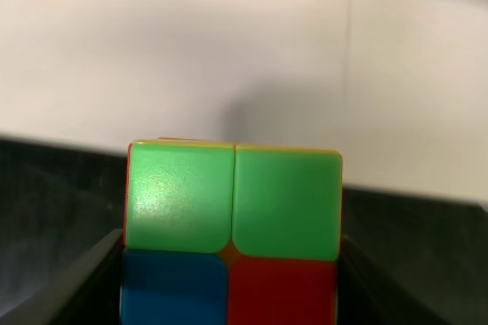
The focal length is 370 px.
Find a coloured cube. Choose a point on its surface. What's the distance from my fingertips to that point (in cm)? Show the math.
Where the fingertips would meet: pixel (230, 239), depth ≈ 9.9 cm
Coloured cube: pixel (287, 179), depth ≈ 8.1 cm
Ahead = object depth − fingertip depth = 8.1 − 9.9 = -1.8 cm
Right of the fingertips ≈ 1.2 cm
Down from the fingertips ≈ -1.9 cm
Distance = √(ahead² + right² + down²) = √((-1.8)² + 1.2² + (-1.9)²) = 2.9 cm
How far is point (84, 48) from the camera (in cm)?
19.8
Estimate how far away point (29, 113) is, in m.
0.185
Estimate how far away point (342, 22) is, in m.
0.230
